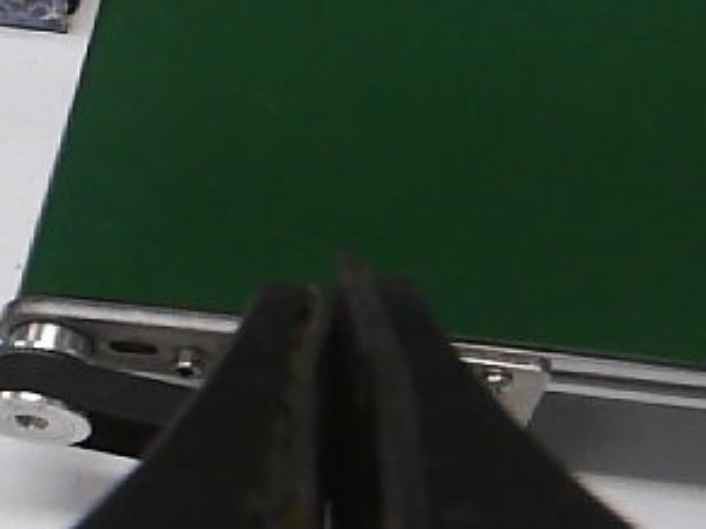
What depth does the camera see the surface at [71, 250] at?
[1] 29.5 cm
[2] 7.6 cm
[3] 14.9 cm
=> [1]
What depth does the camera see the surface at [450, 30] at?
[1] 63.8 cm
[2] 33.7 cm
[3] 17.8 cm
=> [2]
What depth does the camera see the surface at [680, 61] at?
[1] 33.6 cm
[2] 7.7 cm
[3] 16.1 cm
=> [1]
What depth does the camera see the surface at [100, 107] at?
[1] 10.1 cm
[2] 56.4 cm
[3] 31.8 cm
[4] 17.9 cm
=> [3]
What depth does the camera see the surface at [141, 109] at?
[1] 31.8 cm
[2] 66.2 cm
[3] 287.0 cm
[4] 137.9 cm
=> [1]
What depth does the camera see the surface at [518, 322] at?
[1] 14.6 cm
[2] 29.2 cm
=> [2]
